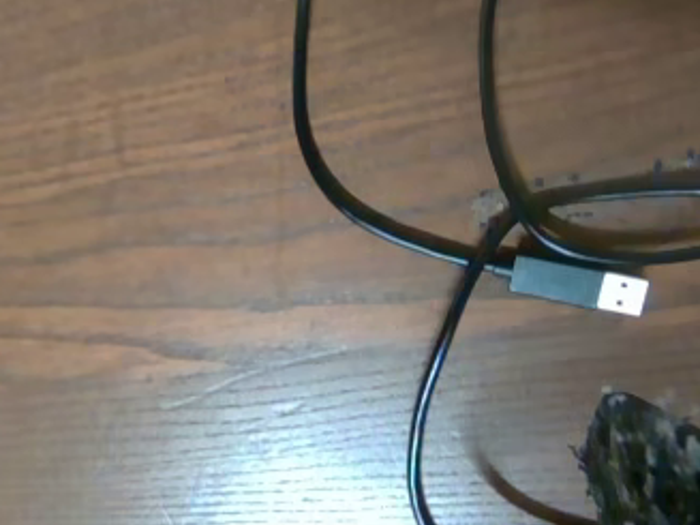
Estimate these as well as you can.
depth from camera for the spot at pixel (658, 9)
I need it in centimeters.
Maybe 23.7 centimeters.
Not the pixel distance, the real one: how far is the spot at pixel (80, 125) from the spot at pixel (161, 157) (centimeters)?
About 3.8 centimeters apart.
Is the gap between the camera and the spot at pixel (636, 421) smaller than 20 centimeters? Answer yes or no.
Yes.
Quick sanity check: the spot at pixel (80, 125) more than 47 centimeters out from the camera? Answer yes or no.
No.
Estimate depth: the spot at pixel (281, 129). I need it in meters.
0.255 meters.
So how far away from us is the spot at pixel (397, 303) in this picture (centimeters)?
25.7 centimeters, roughly.
